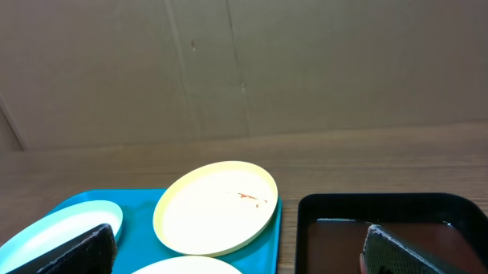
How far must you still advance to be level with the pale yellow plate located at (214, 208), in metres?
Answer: The pale yellow plate located at (214, 208) is 0.246 m ahead.
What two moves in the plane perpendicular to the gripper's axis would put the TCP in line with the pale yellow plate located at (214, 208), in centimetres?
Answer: To line the gripper up with the pale yellow plate located at (214, 208) in its own frame, it should move 3.8 cm to the left and 18.3 cm down.
